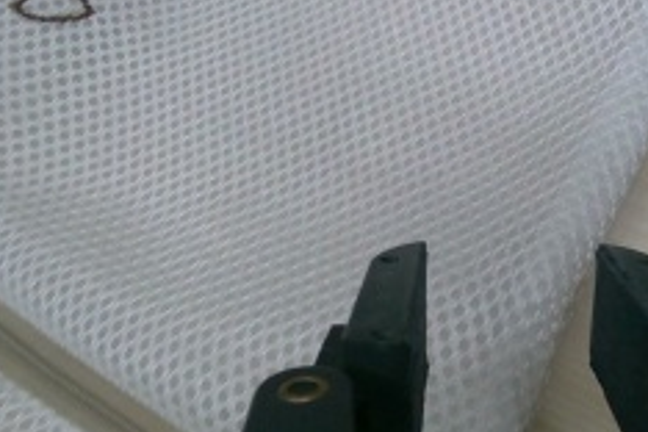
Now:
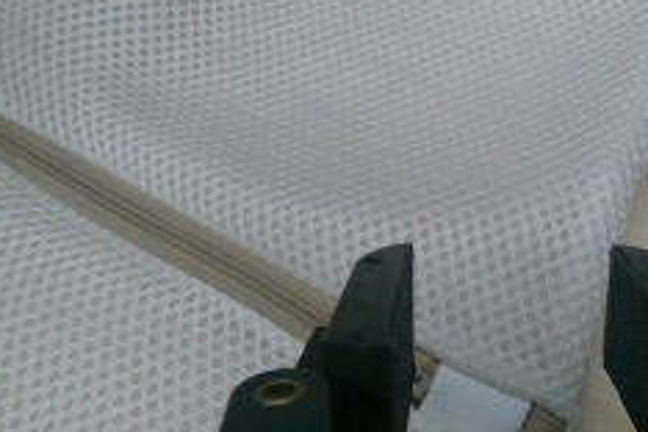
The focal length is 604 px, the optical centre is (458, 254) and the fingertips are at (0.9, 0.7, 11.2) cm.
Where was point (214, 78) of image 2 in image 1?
[99, 159]
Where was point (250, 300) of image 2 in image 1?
out of view
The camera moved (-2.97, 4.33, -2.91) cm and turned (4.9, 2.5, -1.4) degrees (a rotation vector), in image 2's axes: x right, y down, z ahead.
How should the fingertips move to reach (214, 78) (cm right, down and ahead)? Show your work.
Same point in image 1: (99, 159)
Lens distortion: small
With the camera's turn undone = (99, 159) rotated by (-4.9, -2.5, 1.4) degrees = (68, 200)
Disparity in x = 68 - 214 = -146 px
Pixels from centre = 68 - 458 = -390 px
Depth = (focal length * move right - pixels from centre * move ahead) / disparity = (604 * (-2.97) - (-390) * (-2.91)) / (-146) = (-1793.88 - 1134.9) / (-146) = -2928.78 / (-146) = 20.1 cm
Right of the camera = (x - centre x) * depth / focal length = (214 - 458) * 20.1 / 604 = -8.1 cm
Down from the camera = (y - centre y) * depth / focal length = (78 - 254) * 20.1 / 604 = -5.9 cm
From the fingertips = (right, down, depth) - fingertips = (-8.1, -5.9, 20.1) - (0.9, 0.7, 11.2) = (-9.0, -6.6, 8.9) cm
Is that point where the fingertips would close? no
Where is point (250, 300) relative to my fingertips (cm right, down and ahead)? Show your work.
Same point in image 1: out of view, so can't triangulate
Depth ≈ 16.8 cm
Right of the camera = (x - centre x) * depth / focal length = (250 - 458) * 16.8 / 604 = -5.8 cm
Down from the camera = (y - centre y) * depth / focal length = (300 - 254) * 16.8 / 604 = 1.3 cm
From the fingertips = (right, down, depth) - fingertips = (-5.8, 1.3, 16.8) - (0.9, 0.7, 11.2) = (-6.7, 0.6, 5.6) cm
Is that point where the fingertips would close? no
